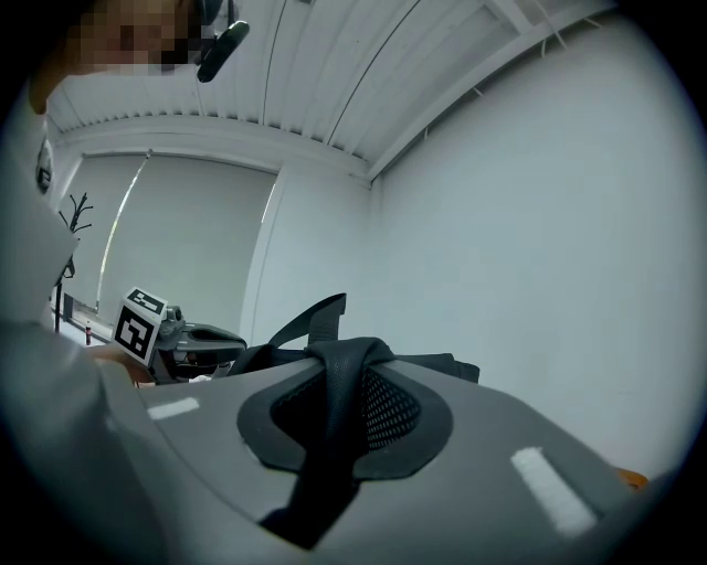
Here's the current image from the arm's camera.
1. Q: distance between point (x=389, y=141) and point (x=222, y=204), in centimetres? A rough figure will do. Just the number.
182
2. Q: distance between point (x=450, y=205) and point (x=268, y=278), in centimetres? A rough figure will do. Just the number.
154
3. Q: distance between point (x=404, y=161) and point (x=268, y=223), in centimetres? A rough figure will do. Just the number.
151
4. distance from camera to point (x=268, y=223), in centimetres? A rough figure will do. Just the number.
144
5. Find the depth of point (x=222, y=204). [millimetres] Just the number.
1346
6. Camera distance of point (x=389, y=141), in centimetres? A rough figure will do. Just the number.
141
